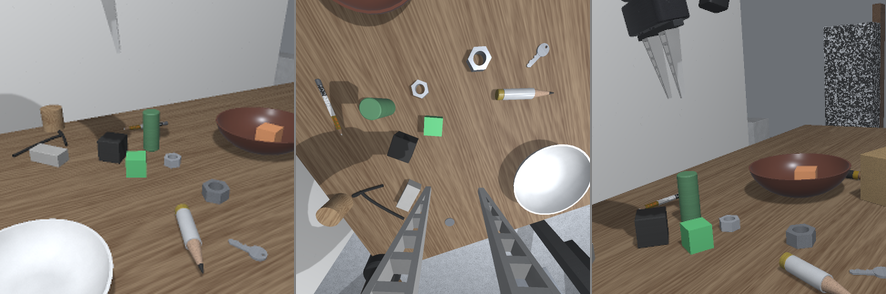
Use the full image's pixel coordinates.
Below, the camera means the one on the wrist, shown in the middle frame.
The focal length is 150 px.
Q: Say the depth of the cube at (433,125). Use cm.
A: Its depth is about 24.8 cm.
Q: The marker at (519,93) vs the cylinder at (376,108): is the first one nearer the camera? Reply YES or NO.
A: NO
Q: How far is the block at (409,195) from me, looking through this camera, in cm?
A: Depth: 29.6 cm.
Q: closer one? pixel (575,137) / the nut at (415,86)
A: The nut at (415,86), it seems.
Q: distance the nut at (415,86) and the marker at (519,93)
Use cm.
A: Around 17.2 cm.
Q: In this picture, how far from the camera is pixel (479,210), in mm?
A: It's 336 mm away.
